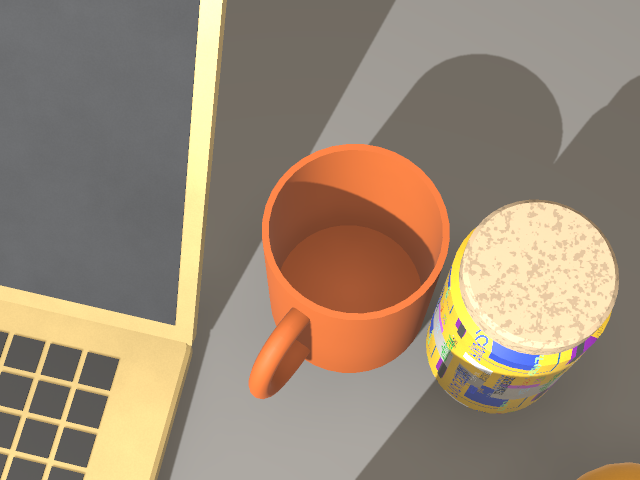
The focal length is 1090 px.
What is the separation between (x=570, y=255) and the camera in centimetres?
43.5

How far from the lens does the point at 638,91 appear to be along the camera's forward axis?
1.979 feet

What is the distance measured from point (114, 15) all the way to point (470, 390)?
232mm

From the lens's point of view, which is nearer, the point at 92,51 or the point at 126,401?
the point at 92,51

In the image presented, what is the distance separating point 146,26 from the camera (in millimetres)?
443

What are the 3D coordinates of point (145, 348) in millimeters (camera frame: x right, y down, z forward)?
(-86, 53, 537)

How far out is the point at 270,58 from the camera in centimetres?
60.9

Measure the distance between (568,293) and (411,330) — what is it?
0.104 m

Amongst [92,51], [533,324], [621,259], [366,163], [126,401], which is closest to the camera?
[533,324]

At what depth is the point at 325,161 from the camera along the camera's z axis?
48.8 centimetres

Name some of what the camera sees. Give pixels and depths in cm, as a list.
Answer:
- mug (348, 261): 56.4 cm

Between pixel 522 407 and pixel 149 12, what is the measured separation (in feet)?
0.849

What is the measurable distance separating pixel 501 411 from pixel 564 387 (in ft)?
0.127

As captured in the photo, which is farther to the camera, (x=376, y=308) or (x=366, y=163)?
(x=376, y=308)

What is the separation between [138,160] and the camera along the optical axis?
481 mm

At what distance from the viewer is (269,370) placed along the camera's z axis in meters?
0.470

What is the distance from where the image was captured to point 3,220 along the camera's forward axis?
51.5cm

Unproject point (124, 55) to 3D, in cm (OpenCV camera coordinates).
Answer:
(-8.1, -7.7, 45.2)
